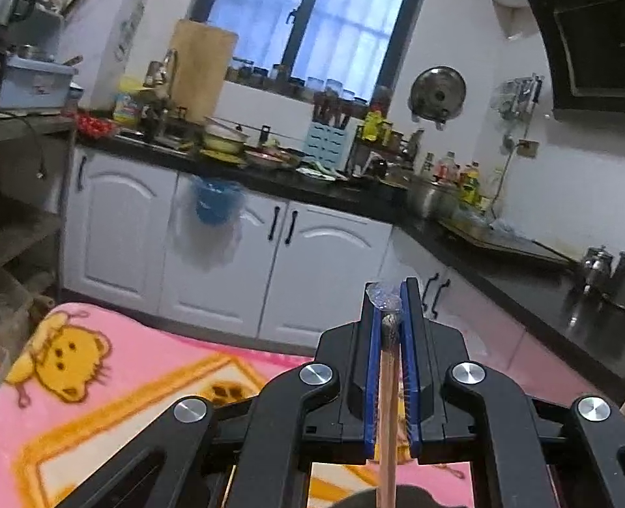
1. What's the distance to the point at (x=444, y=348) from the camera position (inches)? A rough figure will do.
4 in
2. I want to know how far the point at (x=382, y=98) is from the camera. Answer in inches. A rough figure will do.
74 in
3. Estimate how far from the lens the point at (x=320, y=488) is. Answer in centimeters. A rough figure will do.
43 cm
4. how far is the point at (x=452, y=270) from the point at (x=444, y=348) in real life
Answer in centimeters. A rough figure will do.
104 cm
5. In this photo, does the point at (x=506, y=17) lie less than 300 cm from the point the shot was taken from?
yes
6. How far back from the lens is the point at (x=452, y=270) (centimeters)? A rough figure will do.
107 cm
